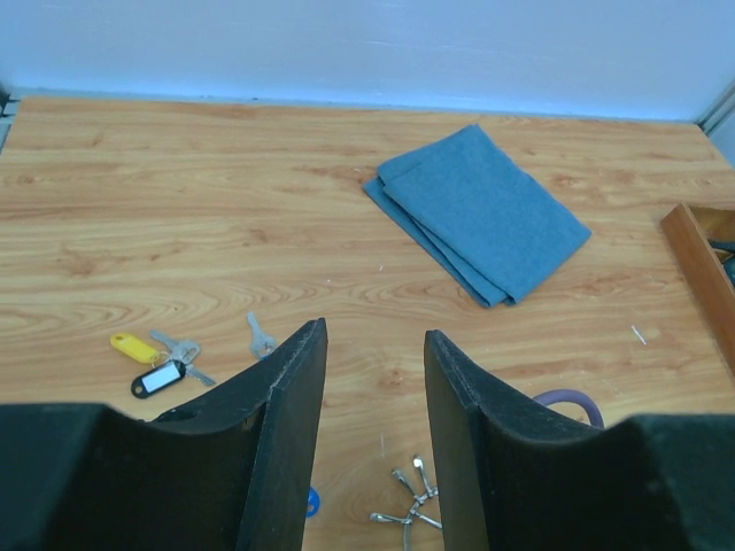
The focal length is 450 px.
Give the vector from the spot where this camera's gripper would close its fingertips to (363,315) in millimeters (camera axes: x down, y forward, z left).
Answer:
(20, 338, 11)

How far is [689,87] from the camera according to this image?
80.2cm

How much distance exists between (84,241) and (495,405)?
1.711 feet

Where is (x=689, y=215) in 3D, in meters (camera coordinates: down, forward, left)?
(-0.089, 0.611, -0.434)

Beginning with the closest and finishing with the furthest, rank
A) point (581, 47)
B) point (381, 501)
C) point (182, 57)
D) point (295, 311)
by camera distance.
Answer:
point (381, 501) < point (295, 311) < point (182, 57) < point (581, 47)

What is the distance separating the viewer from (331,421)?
1.373ft

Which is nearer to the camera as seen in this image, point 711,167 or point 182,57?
point 182,57

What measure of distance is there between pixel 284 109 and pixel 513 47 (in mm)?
360

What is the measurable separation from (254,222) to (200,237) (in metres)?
0.063

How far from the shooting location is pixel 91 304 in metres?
0.440

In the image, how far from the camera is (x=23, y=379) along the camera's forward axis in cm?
39.1

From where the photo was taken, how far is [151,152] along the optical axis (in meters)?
0.564

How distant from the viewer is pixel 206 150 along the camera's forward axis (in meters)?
0.581

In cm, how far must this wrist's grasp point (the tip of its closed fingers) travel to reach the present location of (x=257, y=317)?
33.8

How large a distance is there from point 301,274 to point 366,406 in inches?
6.44

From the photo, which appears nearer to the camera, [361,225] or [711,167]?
[361,225]

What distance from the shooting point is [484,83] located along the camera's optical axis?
721 mm

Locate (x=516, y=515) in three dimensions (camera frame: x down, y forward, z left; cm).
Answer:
(3.0, 5.7, -1.8)

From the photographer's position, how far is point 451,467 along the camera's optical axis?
9.0 centimetres

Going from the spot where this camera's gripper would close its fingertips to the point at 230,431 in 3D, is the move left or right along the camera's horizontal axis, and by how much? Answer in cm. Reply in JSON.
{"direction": "left", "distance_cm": 1.9}

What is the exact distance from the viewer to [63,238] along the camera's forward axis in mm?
475

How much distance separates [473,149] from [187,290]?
0.424m

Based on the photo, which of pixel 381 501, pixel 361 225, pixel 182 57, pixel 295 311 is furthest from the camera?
pixel 182 57

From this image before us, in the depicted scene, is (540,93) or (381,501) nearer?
(381,501)

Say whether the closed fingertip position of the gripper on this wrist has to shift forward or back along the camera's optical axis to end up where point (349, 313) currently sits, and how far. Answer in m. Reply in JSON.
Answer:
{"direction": "forward", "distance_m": 0.336}

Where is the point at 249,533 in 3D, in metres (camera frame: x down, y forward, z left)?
(0.040, 0.071, 0.020)

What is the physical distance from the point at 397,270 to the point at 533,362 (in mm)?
183
